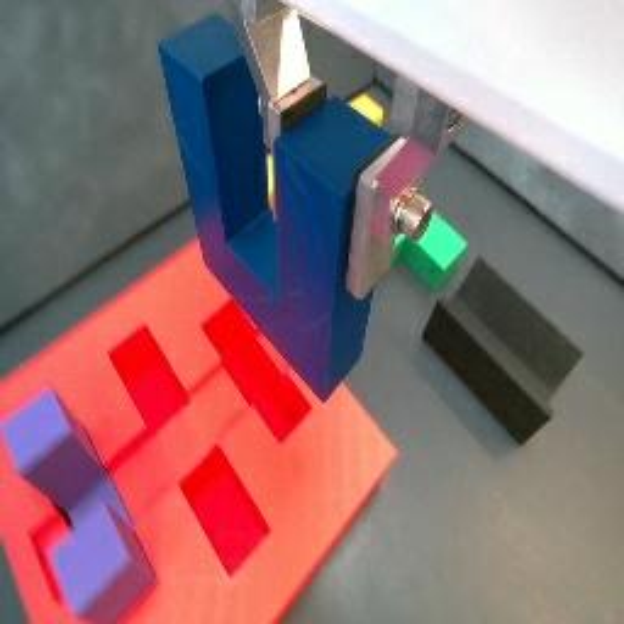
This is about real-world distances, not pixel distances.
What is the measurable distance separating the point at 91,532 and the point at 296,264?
6.06 inches

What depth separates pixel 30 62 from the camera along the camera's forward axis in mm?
360

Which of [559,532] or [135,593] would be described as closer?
[135,593]

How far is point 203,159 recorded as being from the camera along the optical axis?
179 millimetres

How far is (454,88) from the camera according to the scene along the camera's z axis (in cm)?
7.1

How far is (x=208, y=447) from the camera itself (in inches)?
11.36

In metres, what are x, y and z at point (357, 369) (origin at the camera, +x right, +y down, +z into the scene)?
(0.052, 0.040, 0.377)

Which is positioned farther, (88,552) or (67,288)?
(67,288)

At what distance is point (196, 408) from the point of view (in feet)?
0.99

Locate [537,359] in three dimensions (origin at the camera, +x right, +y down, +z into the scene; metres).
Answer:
(0.232, 0.034, 0.378)

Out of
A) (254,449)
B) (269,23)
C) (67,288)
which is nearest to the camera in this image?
(269,23)

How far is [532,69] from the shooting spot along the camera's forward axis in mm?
62

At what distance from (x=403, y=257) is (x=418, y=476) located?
0.19 m

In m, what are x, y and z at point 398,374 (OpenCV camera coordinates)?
(0.093, 0.044, 0.378)

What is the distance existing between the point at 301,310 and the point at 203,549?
153mm

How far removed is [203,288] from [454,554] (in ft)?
0.88

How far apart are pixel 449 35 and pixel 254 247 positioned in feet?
0.48

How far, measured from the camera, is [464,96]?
0.231 ft

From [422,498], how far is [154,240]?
1.127 feet

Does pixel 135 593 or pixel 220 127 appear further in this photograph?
pixel 135 593

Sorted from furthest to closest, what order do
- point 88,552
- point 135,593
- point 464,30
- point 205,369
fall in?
point 205,369
point 135,593
point 88,552
point 464,30

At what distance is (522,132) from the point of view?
0.07 m

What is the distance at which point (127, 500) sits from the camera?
268mm
